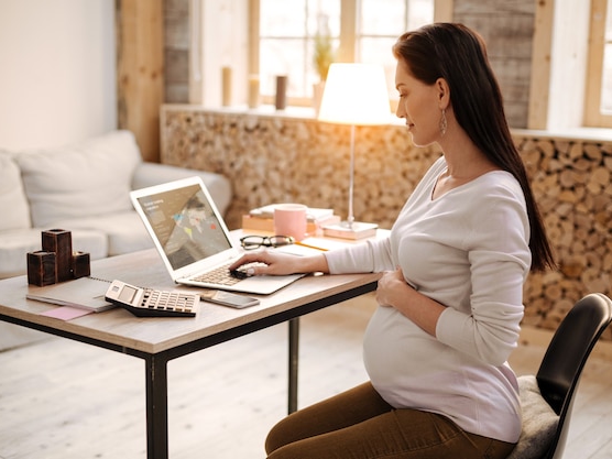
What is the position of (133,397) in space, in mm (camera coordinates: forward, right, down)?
(3286, -645, 631)

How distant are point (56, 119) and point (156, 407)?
11.1 ft

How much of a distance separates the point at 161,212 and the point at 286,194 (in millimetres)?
2342

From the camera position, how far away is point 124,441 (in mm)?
2930

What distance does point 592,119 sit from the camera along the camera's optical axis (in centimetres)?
399

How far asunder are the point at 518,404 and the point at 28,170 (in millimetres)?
3110

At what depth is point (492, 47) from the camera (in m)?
3.88

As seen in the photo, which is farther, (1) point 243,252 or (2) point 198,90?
(2) point 198,90

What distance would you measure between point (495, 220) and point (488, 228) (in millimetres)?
21

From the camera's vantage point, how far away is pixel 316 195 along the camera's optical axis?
445 centimetres

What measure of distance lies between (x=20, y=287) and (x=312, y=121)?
2.45 meters

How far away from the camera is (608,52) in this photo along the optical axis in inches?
153

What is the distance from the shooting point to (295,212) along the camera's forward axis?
2.73 metres

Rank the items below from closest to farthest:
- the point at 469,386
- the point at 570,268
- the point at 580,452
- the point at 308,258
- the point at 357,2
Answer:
the point at 469,386
the point at 308,258
the point at 580,452
the point at 570,268
the point at 357,2

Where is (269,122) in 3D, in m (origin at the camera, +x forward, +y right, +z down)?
(4.55, -0.19, -0.56)

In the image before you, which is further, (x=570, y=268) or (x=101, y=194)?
(x=101, y=194)

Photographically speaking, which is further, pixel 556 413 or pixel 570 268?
pixel 570 268

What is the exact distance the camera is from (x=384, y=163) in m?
4.17

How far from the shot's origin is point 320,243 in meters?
2.72

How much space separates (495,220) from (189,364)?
87.4 inches

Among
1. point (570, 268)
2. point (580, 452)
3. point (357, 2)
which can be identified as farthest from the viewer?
point (357, 2)

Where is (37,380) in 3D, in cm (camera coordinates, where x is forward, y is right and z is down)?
(345, -105, 59)

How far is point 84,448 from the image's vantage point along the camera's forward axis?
288 centimetres
